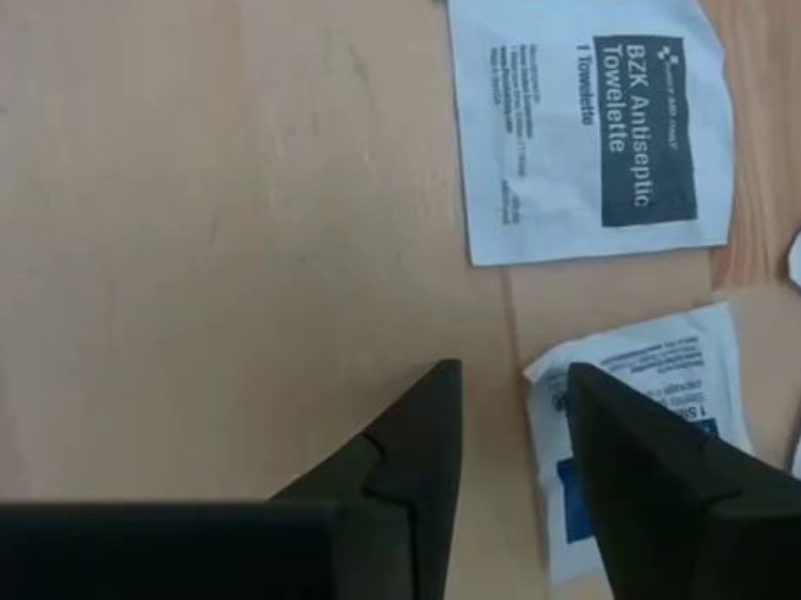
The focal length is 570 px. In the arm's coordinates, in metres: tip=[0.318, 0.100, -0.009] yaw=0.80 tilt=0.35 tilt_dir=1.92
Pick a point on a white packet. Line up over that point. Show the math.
White packet: pixel (595, 109)
Where the gripper would land: (513, 379)
Offset right in the picture ≈ 0.016 m
Offset up in the picture ≈ 0.053 m
Picture right, in the arm's axes = (cos(yaw), sin(yaw)) = (cos(0.80), sin(0.80)) = (0.697, 0.717)
Picture up, in the arm's axes = (-sin(yaw), cos(yaw)) = (-0.717, 0.697)
Move = offset right × picture right + offset up × picture up = 0.016 × (0.697, 0.717) + 0.053 × (-0.717, 0.697) = (-0.027, 0.048) m
Target = tip + move = (0.318, 0.100) + (-0.027, 0.048) = (0.291, 0.148) m
Length of the move = √((-0.027)² + 0.048²) = 0.055 m
Already lined up (within 0.02 m)? 0.055 ≥ 0.02, so no
